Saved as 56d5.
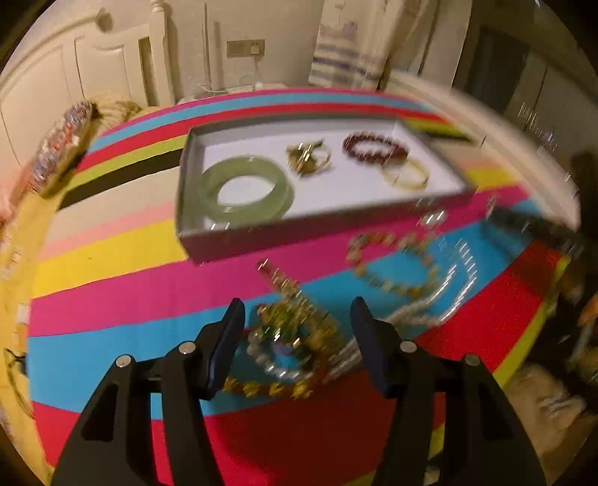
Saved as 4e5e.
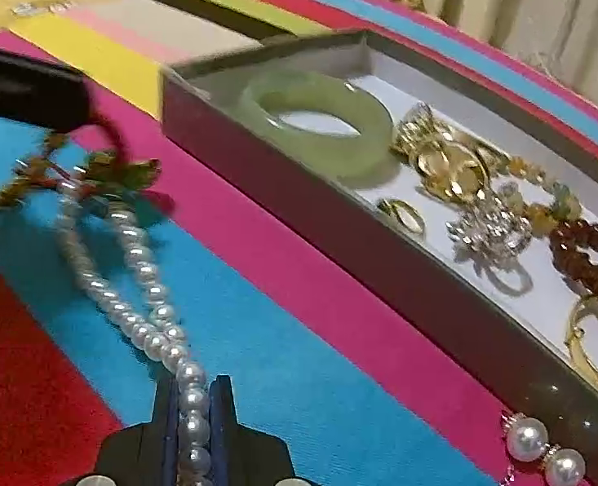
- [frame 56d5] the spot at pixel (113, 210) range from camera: 18.3 centimeters.
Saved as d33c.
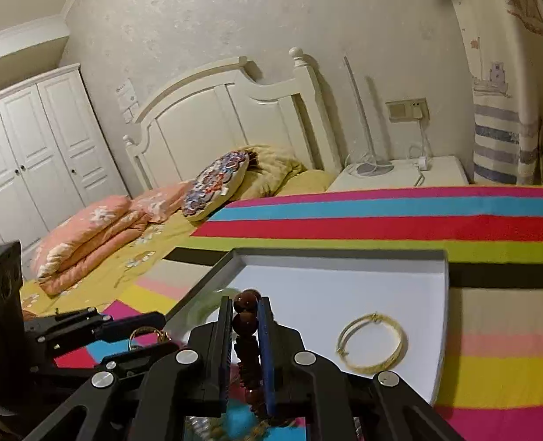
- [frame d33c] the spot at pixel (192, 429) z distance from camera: 17.3 centimeters.
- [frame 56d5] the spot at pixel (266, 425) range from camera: 9.8 centimeters.
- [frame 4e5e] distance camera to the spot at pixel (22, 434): 11.4 centimeters.
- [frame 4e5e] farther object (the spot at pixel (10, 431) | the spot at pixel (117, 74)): The spot at pixel (117, 74).
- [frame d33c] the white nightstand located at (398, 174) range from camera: 91.2 centimeters.
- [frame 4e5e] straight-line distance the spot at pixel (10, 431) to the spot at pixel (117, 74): 22.6 centimeters.
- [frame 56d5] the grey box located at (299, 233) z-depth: 16.3 centimeters.
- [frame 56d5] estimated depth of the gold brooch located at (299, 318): 13.1 centimeters.
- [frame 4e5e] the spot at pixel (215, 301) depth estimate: 16.3 centimeters.
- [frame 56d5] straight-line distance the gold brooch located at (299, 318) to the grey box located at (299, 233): 6.0 centimeters.
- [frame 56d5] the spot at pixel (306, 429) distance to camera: 9.7 centimeters.
